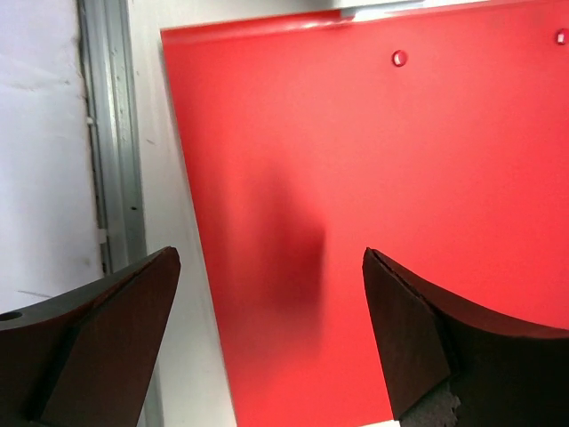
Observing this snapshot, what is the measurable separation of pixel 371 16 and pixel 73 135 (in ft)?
0.541

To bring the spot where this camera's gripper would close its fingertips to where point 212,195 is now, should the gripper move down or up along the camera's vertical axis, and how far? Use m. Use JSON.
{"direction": "up", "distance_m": 0.029}

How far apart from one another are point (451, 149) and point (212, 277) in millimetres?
152

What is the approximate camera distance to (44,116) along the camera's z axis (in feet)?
0.582

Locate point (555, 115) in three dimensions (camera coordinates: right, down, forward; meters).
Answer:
(0.153, -0.058, 0.195)

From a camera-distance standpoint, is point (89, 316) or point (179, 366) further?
point (179, 366)

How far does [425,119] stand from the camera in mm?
189

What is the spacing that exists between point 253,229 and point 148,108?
8.5 cm

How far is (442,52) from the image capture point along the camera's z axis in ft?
0.596

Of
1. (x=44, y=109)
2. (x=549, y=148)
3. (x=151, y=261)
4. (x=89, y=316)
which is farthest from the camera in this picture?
(x=549, y=148)

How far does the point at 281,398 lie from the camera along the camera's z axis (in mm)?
212

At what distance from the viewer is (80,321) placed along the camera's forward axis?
0.260 feet

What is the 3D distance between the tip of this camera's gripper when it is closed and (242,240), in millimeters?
48

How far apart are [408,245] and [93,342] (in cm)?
16.8

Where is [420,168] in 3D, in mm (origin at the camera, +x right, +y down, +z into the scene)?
(76, -28, 195)

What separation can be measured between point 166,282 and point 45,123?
4.54 inches

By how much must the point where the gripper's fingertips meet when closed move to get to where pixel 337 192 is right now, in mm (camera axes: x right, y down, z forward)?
(35, -31, 43)

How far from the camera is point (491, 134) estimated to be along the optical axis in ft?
0.639

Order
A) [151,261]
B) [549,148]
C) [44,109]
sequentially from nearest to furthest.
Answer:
[151,261] < [44,109] < [549,148]

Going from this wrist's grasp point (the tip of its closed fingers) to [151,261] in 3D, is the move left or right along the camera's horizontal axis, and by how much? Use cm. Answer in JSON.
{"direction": "left", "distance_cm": 4.1}

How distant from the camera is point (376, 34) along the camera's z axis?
17.7cm

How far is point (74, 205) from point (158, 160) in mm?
51

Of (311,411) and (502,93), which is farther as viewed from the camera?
(311,411)

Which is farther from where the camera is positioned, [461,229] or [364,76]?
[461,229]

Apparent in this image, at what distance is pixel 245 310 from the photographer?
0.656 ft

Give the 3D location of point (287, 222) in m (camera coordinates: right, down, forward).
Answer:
(0.002, 0.002, 0.195)

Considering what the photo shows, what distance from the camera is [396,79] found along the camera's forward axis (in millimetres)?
183
